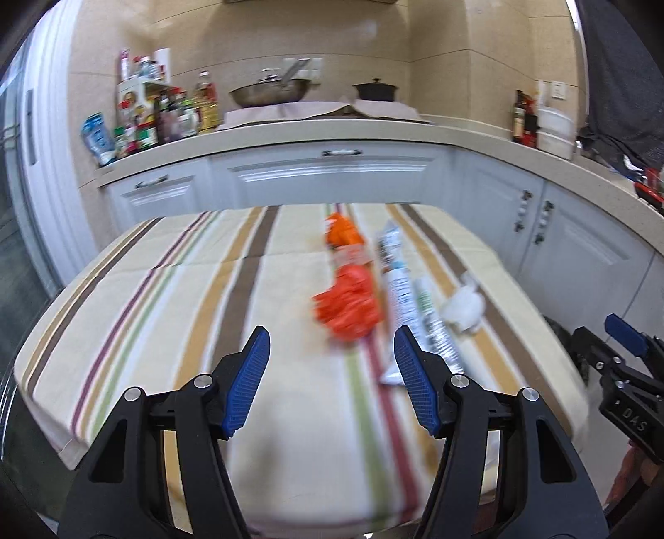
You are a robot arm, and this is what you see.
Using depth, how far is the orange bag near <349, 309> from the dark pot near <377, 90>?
approximately 987 mm
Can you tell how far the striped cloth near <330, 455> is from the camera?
approximately 143 mm
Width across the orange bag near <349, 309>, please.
approximately 54 mm
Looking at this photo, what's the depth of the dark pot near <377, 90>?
approximately 836 mm
